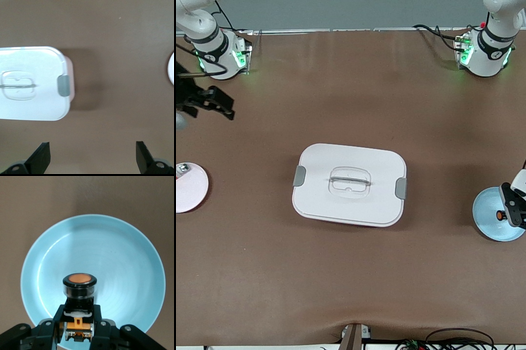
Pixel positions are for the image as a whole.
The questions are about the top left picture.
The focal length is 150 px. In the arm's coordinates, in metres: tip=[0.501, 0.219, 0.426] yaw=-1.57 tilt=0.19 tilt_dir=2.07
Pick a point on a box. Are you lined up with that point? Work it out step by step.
Box: at (22, 84)
Going straight down, the gripper lands at: (116, 84)
Error right in the image ~ -0.294 m
Error up in the image ~ 0.019 m
Image right, in the arm's axes = (cos(yaw), sin(yaw)) = (cos(-1.57), sin(-1.57)) = (0.001, -1.000)
Image up, in the arm's axes = (-sin(yaw), cos(yaw)) = (1.000, 0.001)
Move = error right * image right + error up * image up = -0.294 * (0.001, -1.000) + 0.019 * (1.000, 0.001) = (0.019, 0.294) m
Target = tip + move = (0.501, 0.219) + (0.019, 0.294) = (0.520, 0.513) m
Distance to move = sqrt(0.019**2 + 0.294**2) = 0.295 m
Lined up (within 0.02 m)? 0.295 >= 0.02, so no
